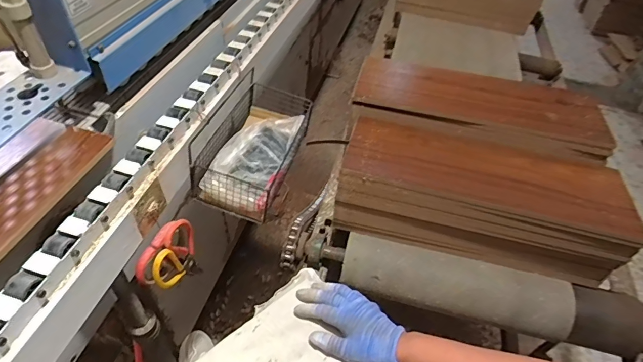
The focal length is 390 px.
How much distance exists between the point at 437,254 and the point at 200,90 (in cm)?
50.2

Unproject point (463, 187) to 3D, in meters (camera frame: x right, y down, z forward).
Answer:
(0.229, 0.011, 0.639)

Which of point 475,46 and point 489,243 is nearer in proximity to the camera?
point 489,243

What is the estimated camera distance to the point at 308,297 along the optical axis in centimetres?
56.3

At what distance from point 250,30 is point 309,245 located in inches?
17.68

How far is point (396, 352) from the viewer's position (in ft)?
1.64

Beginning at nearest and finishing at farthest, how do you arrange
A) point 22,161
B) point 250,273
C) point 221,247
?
1. point 22,161
2. point 221,247
3. point 250,273

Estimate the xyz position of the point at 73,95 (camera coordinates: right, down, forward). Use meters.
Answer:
(-0.371, -0.128, 0.573)

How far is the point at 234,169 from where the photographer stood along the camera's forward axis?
68.8 centimetres

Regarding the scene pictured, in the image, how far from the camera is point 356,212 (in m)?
0.70

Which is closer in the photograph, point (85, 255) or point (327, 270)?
point (85, 255)

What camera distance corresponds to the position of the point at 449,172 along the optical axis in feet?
2.19

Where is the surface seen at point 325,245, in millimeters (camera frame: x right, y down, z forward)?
(8, 130, 781)

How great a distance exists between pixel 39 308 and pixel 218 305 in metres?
0.99

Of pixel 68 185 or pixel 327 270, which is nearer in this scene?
pixel 68 185

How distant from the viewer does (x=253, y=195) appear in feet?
2.07

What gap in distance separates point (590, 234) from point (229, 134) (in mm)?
807

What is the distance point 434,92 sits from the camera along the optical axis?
78.3cm

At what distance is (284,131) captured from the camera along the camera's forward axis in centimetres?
80.5

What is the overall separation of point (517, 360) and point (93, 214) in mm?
519

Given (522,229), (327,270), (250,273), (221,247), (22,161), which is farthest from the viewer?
(250,273)

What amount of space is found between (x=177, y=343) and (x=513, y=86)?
3.449ft

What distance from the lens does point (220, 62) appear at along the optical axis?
2.286 feet
